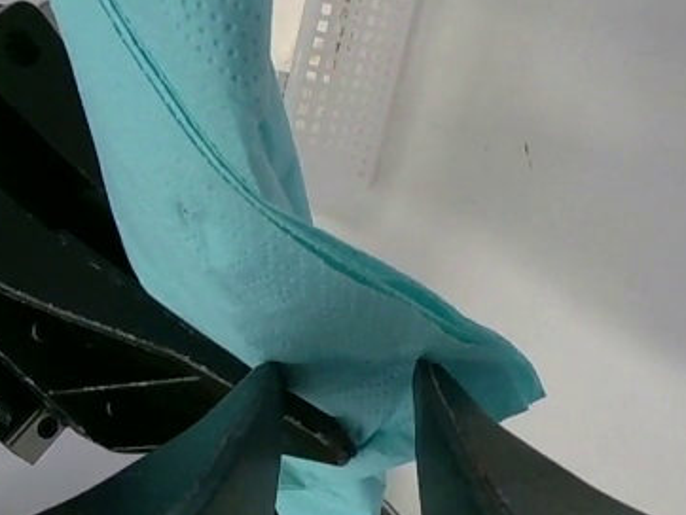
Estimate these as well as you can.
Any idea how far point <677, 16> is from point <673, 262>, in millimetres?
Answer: Somewhere around 120 mm.
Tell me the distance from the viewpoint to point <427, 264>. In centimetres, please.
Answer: 51.2 cm from the camera.
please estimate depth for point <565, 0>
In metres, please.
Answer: The camera is 0.423 m from point <565, 0>.
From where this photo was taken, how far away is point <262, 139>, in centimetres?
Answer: Approximately 11.5 cm.
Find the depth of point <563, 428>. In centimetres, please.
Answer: Looks like 40.5 cm.
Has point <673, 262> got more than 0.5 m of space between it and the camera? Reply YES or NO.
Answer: NO
